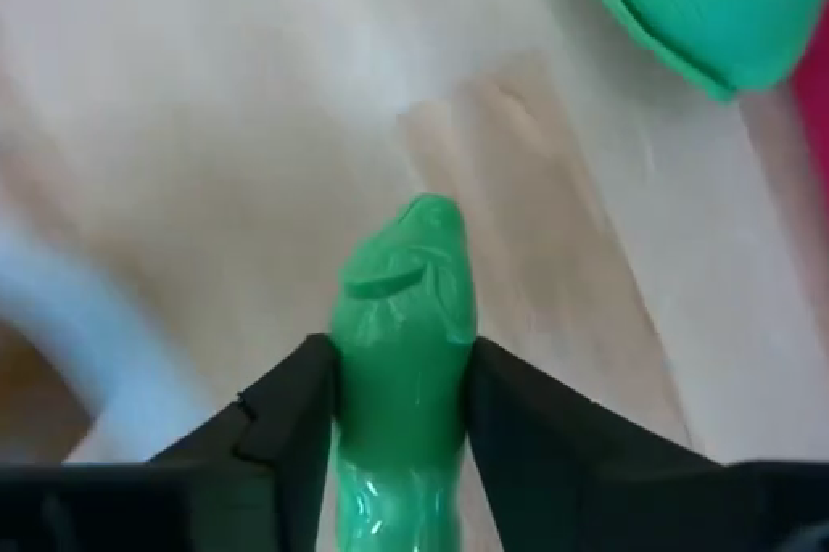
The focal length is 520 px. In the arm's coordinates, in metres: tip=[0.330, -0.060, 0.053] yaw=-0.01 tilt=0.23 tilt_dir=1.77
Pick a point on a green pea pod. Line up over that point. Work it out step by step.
Green pea pod: at (403, 321)
Where the gripper would land: (397, 358)
Gap right in the picture ≈ 0.000 m
Gap up in the picture ≈ 0.011 m
Picture right, in the arm's axes = (cos(yaw), sin(yaw)) = (cos(-0.01), sin(-0.01)) = (1.000, -0.010)
Picture up, in the arm's axes = (-sin(yaw), cos(yaw)) = (0.010, 1.000)
Move = gap right × picture right + gap up × picture up = 0.000 × (1.000, -0.010) + 0.011 × (0.010, 1.000) = (0.000, 0.011) m
Target = tip + move = (0.330, -0.060) + (0.000, 0.011) = (0.330, -0.049) m
Length of the move = √(0.000² + 0.011²) = 0.011 m
Lined up already (within 0.02 m)? 0.011 < 0.02, so yes
